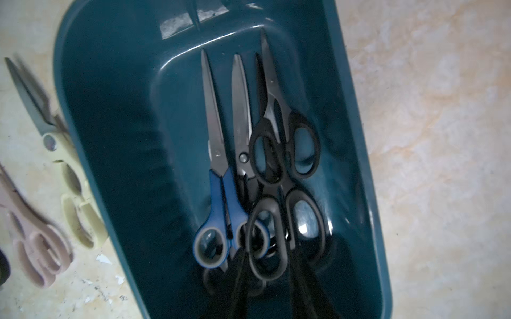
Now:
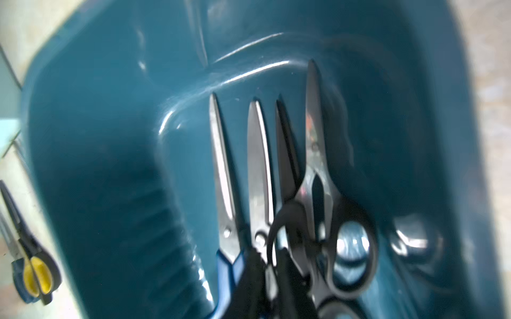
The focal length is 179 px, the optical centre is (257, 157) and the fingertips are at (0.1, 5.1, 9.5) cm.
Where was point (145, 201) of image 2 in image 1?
[144, 135]
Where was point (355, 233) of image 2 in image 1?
[304, 138]
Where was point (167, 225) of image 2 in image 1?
[161, 161]
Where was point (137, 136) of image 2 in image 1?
[137, 82]
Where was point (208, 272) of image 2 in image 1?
[197, 204]
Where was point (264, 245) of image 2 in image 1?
[246, 161]
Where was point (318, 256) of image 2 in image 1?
[284, 154]
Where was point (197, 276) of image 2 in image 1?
[187, 208]
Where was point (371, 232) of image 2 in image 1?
[314, 134]
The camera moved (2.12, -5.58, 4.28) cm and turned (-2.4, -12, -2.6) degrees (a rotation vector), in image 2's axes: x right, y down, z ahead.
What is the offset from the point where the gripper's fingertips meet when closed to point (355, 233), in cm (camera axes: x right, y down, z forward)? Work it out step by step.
In image 1: (304, 138)
Lens distortion: small
With the camera's turn undone = (304, 138) rotated by (2.4, 12, 2.6) degrees = (349, 132)
Parallax in y = 132 - 233 = -101 px
Pixels from centre = 132 - 157 = -25 px
Depth = (focal length * move down - pixels from centre * move ahead) / parallax = (179 * (-5.58) - (-25) * 4.28) / (-101) = (-998.82 - (-107)) / (-101) = -891.82 / (-101) = 8.8 cm
Right of the camera ~ 4.8 cm
Down from the camera ~ 3.5 cm
From the fingertips = (right, down, depth) - fingertips = (4.8, 3.5, 8.8) - (0.1, 5.1, 9.5) = (4.7, -1.6, -0.7) cm
Between the fingers? maybe
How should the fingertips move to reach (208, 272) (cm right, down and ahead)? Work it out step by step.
In image 1: (197, 204)
Lens distortion: small
With the camera's turn undone = (197, 204) rotated by (2.4, 12, 2.6) degrees = (235, 192)
Parallax in y = 192 - 272 = -80 px
Pixels from centre = 192 - 157 = 35 px
Depth = (focal length * move down - pixels from centre * move ahead) / parallax = (179 * (-5.58) - 35 * 4.28) / (-80) = (-998.82 - 149.8) / (-80) = -1148.62 / (-80) = 14.4 cm
Right of the camera ~ -3.9 cm
Down from the camera ~ 8.7 cm
From the fingertips = (right, down, depth) - fingertips = (-3.9, 8.7, 14.4) - (0.1, 5.1, 9.5) = (-4.0, 3.6, 4.9) cm
Between the fingers? no
